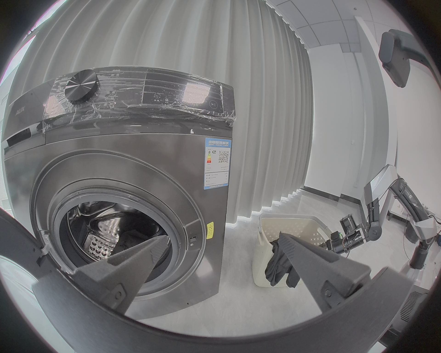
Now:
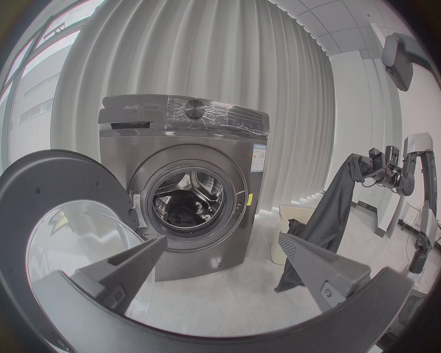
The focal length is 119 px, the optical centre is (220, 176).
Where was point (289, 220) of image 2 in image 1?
[271, 243]
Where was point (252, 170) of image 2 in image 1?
[207, 186]
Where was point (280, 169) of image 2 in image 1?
[257, 168]
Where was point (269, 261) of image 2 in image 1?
[252, 285]
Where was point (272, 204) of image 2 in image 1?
[250, 208]
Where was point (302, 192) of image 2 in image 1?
[283, 190]
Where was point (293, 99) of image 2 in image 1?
[269, 87]
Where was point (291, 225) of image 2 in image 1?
[276, 251]
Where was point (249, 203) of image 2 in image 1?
[209, 236]
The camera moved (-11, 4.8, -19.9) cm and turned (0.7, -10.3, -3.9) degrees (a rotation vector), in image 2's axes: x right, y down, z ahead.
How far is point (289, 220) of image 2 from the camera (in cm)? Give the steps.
Same point in image 1: (271, 243)
Lens distortion: too large to triangulate
Estimated depth ≈ 55.3 cm
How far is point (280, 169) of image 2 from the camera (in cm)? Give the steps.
Same point in image 1: (257, 168)
Lens distortion: small
With the camera's turn undone = (257, 168) rotated by (-0.7, 10.3, 3.9) degrees = (283, 172)
Shift in x = 283 - 280 = 3 px, too small to triangulate
Estimated depth ≈ 113.9 cm
